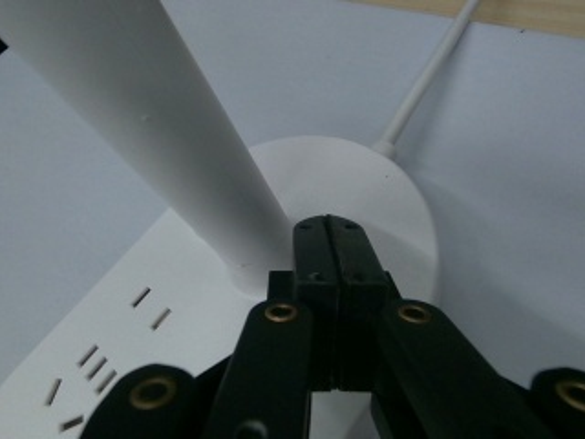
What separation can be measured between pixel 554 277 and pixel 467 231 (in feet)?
0.10

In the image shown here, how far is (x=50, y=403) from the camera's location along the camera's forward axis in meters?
0.12

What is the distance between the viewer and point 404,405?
6.1 centimetres

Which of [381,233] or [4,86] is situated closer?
[381,233]

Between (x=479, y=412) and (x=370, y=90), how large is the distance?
0.17 meters

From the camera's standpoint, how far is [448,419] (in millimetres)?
47

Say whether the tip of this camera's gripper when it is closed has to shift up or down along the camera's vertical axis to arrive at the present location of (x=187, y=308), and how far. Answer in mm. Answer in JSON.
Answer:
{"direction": "down", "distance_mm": 21}

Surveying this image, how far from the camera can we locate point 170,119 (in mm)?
69

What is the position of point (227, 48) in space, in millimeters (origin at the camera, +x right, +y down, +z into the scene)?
(-41, -107, 248)

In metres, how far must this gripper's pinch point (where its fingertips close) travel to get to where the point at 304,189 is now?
0.03

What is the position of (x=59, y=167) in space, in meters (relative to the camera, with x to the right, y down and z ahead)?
(-0.144, -0.032, 0.240)

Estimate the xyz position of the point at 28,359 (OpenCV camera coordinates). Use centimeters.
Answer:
(-9.1, 4.8, 13.4)

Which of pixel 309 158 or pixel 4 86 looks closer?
pixel 309 158

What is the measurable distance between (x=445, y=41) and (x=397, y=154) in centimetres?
6.4

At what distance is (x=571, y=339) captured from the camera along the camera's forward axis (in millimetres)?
115

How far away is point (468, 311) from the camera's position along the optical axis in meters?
0.13

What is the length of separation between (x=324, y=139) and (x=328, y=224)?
56 mm

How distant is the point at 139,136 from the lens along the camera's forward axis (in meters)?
0.07

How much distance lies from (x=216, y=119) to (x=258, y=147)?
0.07 metres

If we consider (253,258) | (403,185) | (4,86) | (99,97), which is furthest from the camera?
(4,86)

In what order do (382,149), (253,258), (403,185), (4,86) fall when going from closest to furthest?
(253,258)
(403,185)
(382,149)
(4,86)

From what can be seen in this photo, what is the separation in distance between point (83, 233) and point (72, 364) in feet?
0.31

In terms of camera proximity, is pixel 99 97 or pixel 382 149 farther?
pixel 382 149

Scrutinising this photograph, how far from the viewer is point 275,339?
0.202ft

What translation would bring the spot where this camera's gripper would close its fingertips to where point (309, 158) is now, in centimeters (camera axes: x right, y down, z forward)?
(0.0, -2.8, 2.8)

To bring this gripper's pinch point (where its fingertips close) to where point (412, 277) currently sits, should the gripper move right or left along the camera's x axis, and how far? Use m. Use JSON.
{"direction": "right", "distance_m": 0.026}

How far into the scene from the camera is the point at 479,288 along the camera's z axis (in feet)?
0.43
